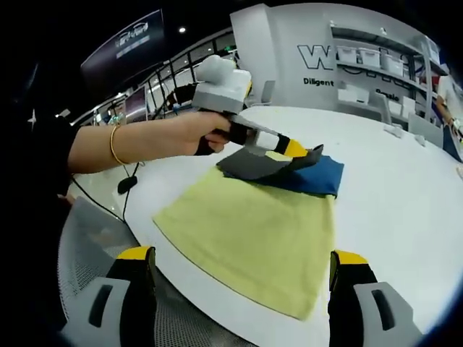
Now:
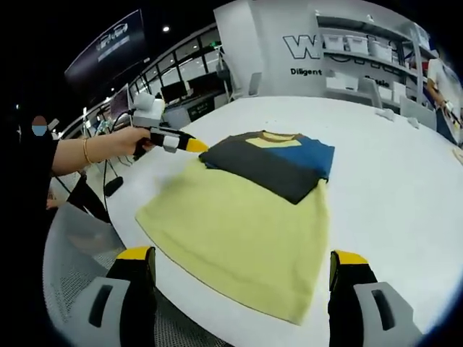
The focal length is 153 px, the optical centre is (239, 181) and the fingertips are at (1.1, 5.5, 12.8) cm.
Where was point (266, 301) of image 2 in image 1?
[273, 299]
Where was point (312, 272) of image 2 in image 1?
[317, 277]
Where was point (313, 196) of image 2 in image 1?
[322, 211]
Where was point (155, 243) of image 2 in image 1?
[172, 243]
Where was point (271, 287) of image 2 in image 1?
[280, 287]
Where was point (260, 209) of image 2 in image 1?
[273, 218]
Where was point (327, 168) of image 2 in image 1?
[336, 185]
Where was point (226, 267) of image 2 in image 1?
[239, 268]
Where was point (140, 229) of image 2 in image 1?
[157, 229]
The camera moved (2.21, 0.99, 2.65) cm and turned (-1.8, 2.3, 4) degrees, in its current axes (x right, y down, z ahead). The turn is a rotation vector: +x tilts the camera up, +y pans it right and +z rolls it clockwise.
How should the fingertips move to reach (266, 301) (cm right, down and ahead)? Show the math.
Match in image 1: (273, 299)
Lens distortion: too large to triangulate
Depth ~ 13.6 cm
Right of the camera ~ 3.1 cm
Down from the camera ~ 14.2 cm
From the fingertips = (right, down, depth) - fingertips = (3.1, 14.2, 13.6) - (1.1, 5.5, 12.8) = (2.0, 8.7, 0.8) cm
Is that point where the fingertips would close? no
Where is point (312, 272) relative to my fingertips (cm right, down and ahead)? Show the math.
Match in image 1: (317, 277)
Lens distortion: too large to triangulate
Depth ~ 15.0 cm
Right of the camera ~ 9.0 cm
Down from the camera ~ 11.5 cm
From the fingertips = (right, down, depth) - fingertips = (9.0, 11.5, 15.0) - (1.1, 5.5, 12.8) = (7.9, 6.0, 2.2) cm
Is that point where the fingertips would close? no
